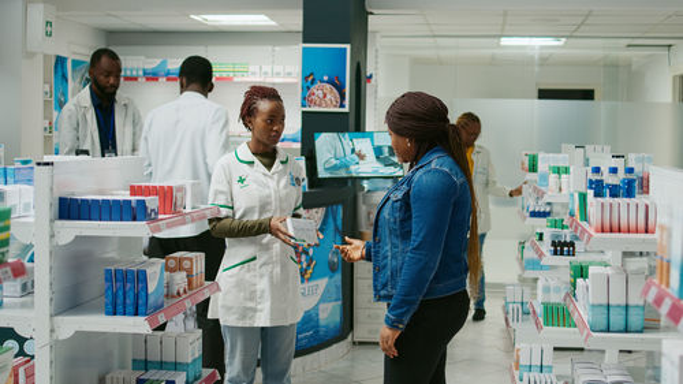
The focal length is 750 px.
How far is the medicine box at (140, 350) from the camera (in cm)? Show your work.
Edge pixels: (138, 334), (139, 370)
Physical size ≈ 16.0 cm
Size in pixels = √((139 - 138)² + (370 - 334)²) = 36 px
Distance from the camera = focal length · physical size / size in pixels = 750 · 16.0 / 36 = 333.3 cm
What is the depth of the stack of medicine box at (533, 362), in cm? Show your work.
Edge pixels: (513, 362), (552, 362)
Physical size ≈ 22.6 cm
Size in pixels = 552 - 513 = 39 px
Distance from the camera = focal length · physical size / size in pixels = 750 · 22.6 / 39 = 434.6 cm
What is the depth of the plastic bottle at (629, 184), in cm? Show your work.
Edge pixels: (628, 166), (628, 198)
Physical size ≈ 15.4 cm
Size in pixels = 198 - 166 = 32 px
Distance from the camera = focal length · physical size / size in pixels = 750 · 15.4 / 32 = 360.9 cm
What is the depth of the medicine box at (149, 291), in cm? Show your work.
Edge pixels: (151, 258), (150, 314)
Physical size ≈ 20.9 cm
Size in pixels = √((151 - 150)² + (314 - 258)²) = 56 px
Distance from the camera = focal length · physical size / size in pixels = 750 · 20.9 / 56 = 279.9 cm
